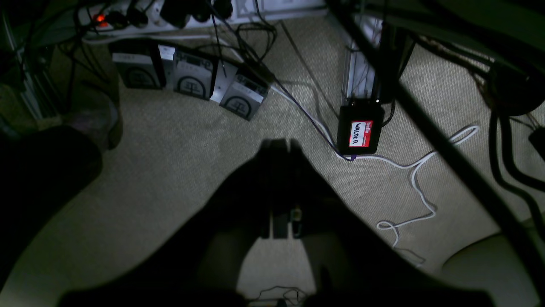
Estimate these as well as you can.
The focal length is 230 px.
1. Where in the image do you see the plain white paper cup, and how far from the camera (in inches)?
not in the image
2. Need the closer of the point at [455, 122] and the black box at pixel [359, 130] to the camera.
black box at pixel [359, 130]
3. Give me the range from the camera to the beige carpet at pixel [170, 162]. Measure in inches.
29.0
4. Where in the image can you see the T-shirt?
not in frame
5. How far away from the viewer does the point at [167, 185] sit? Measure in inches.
31.1
